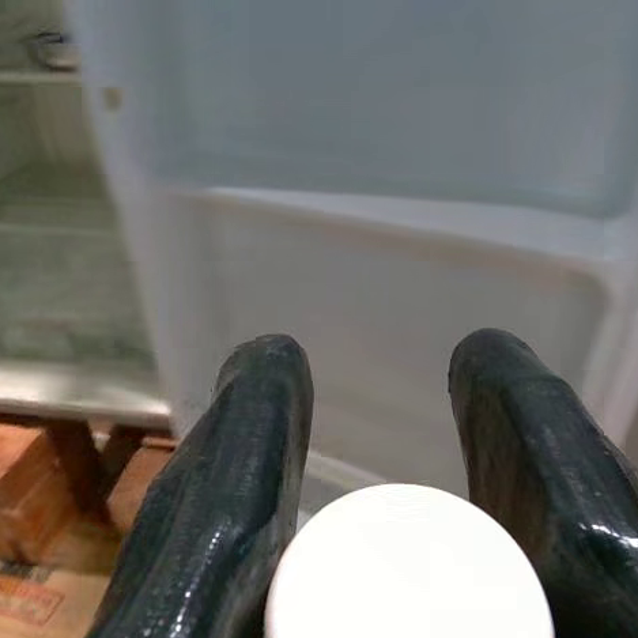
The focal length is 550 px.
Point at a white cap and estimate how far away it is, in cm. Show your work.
Position in the image: (401, 567)
Endpoints: (278, 568), (532, 568)
Apparent span = 532 - 278 = 254 px
Real span ~ 2.7 cm
Distance from the camera = focal length * real span / apparent span = 550 * 2.7 / 254 = 5.8 cm
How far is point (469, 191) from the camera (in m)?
0.327
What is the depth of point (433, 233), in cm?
32.8
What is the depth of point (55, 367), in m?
0.821
